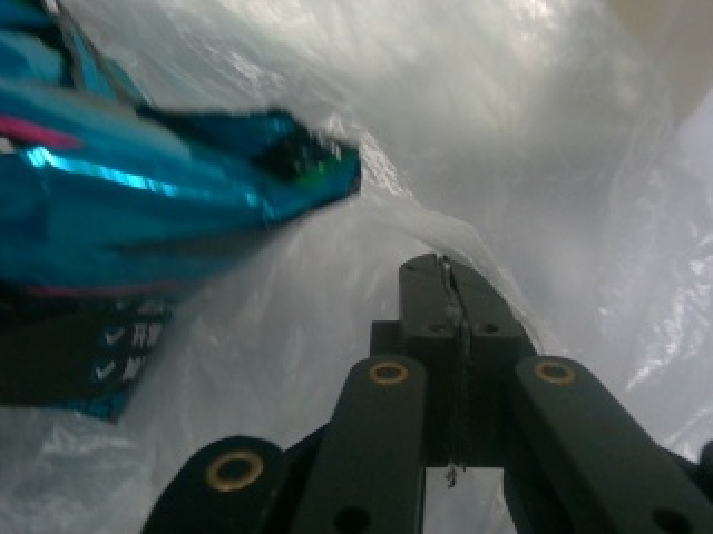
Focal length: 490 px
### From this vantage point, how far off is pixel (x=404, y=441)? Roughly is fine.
Approximately 0.06 m

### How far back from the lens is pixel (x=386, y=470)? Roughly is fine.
Approximately 0.05 m

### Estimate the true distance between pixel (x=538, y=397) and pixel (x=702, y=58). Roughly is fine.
Approximately 0.09 m

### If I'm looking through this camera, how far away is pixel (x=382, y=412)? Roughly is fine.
Approximately 0.06 m

